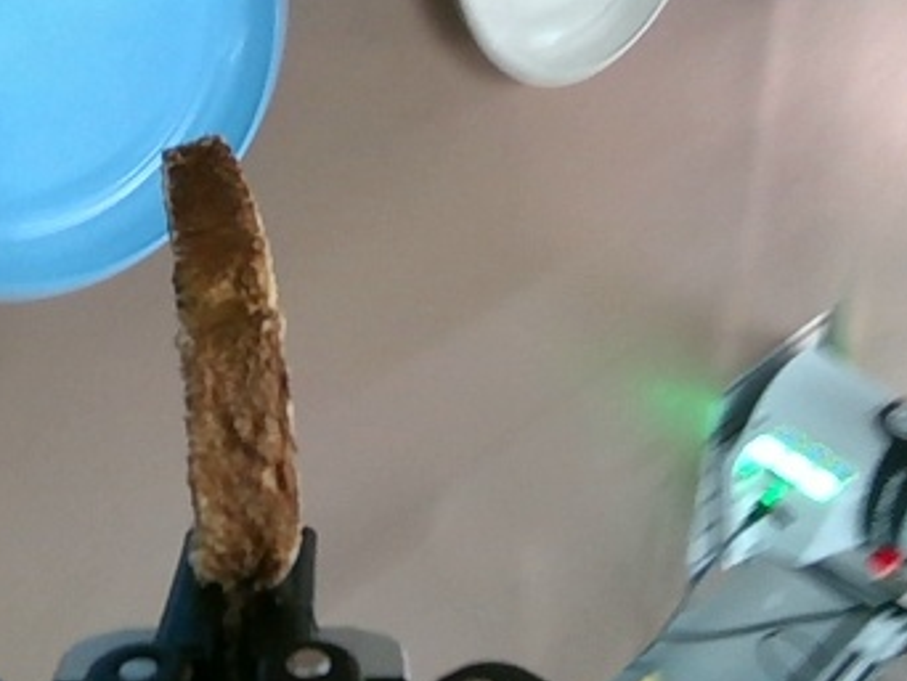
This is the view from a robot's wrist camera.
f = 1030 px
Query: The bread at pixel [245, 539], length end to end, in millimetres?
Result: 70
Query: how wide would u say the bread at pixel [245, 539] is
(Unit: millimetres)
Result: 14
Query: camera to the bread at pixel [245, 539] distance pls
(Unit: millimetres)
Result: 139
